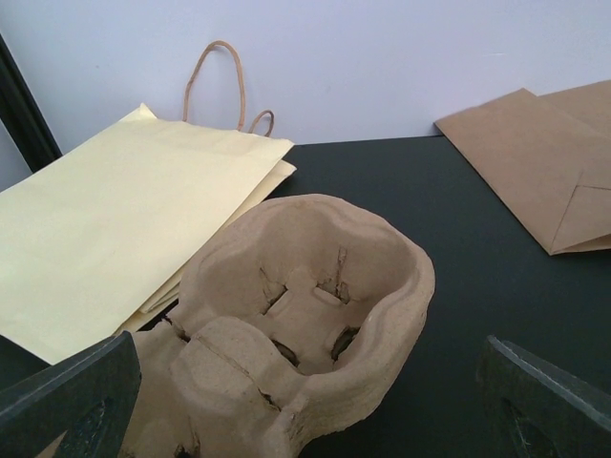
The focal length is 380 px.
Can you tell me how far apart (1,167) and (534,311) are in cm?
53.4

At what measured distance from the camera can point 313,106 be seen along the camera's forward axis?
461 millimetres

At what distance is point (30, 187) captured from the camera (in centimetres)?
33.3

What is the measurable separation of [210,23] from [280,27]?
0.243 ft

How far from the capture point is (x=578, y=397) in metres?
0.064

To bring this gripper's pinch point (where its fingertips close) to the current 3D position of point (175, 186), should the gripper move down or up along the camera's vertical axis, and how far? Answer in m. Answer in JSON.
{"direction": "up", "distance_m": 0.072}

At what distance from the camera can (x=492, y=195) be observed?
35.6cm

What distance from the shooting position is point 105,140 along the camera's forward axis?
38.7cm

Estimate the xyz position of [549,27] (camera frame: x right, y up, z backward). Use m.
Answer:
(0.276, 0.232, -0.422)

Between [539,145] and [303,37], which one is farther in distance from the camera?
[303,37]

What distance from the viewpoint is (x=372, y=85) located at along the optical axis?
0.450 meters

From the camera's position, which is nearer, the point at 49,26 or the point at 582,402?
the point at 582,402

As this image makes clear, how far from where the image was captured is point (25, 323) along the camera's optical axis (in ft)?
0.747

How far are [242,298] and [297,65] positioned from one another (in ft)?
1.067

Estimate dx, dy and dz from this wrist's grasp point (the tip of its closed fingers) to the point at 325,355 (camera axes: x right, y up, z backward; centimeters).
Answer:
(0.8, -2.9, -9.1)

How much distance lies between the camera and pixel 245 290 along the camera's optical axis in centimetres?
19.6

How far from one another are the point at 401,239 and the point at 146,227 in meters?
0.201

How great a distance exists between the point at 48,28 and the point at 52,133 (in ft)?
0.405

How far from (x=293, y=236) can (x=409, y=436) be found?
122 millimetres

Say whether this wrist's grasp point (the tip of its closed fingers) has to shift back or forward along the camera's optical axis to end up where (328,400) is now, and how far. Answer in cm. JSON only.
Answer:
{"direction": "forward", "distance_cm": 3.8}

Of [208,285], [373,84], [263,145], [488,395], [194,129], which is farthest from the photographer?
[373,84]

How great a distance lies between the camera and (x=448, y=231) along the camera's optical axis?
1.044 feet

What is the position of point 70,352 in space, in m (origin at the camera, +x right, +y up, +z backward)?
(-0.135, -0.069, -0.211)

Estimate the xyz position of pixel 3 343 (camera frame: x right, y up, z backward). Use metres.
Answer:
(-0.206, -0.077, -0.251)

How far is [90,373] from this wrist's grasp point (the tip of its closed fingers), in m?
0.049

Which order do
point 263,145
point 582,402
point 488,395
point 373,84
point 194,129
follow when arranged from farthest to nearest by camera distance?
point 373,84, point 194,129, point 263,145, point 488,395, point 582,402

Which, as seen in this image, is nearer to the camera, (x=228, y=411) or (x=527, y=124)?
(x=228, y=411)
